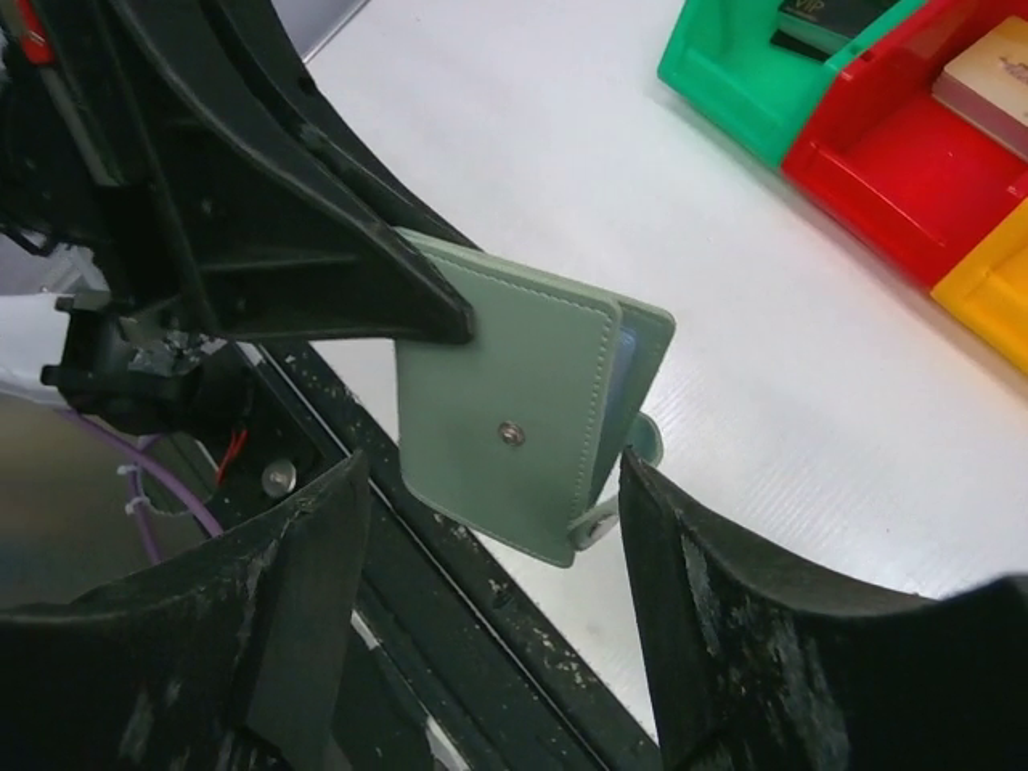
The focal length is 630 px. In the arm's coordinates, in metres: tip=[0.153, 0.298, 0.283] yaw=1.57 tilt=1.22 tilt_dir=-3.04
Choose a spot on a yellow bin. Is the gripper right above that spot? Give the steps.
Yellow bin: at (983, 289)
Spot straight below the gripper: (549, 506)
Error right in the picture ≈ 0.205 m
Error up in the picture ≈ 0.129 m
Picture right, in the arm's axes = (cos(yaw), sin(yaw)) = (cos(1.57), sin(1.57)) = (0.001, 1.000)
Picture up, in the arm's axes = (-sin(yaw), cos(yaw)) = (-1.000, 0.001)
Move = error right × picture right + error up × picture up = 0.205 × (0.001, 1.000) + 0.129 × (-1.000, 0.001) = (-0.129, 0.205) m
Goal = tip + move = (0.153, 0.298) + (-0.129, 0.205) = (0.024, 0.503) m
Distance to move = √((-0.129)² + 0.205²) = 0.242 m
Lined up (within 0.02 m)? 0.242 ≥ 0.02, so no
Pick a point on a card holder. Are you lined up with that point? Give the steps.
Card holder: at (519, 418)
Spot straight below the gripper: (549, 506)
Error right in the picture ≈ -0.003 m
Error up in the picture ≈ 0.023 m
Picture right, in the arm's axes = (cos(yaw), sin(yaw)) = (cos(1.57), sin(1.57)) = (0.001, 1.000)
Picture up, in the arm's axes = (-sin(yaw), cos(yaw)) = (-1.000, 0.001)
Move = error right × picture right + error up × picture up = -0.003 × (0.001, 1.000) + 0.023 × (-1.000, 0.001) = (-0.023, -0.003) m
Goal = tip + move = (0.153, 0.298) + (-0.023, -0.003) = (0.130, 0.295) m
Distance to move = √((-0.023)² + (-0.003)²) = 0.023 m
Lined up (within 0.02 m)? 0.023 ≥ 0.02, so no
